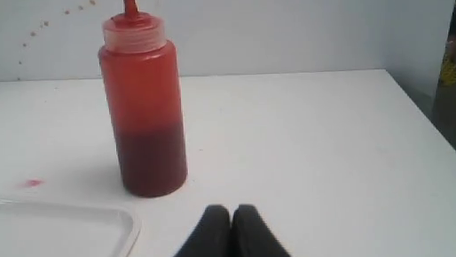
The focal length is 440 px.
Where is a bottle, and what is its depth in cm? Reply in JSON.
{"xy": [143, 100], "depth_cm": 40.0}
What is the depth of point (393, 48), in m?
0.71
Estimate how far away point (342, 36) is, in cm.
70.1
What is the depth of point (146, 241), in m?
0.40
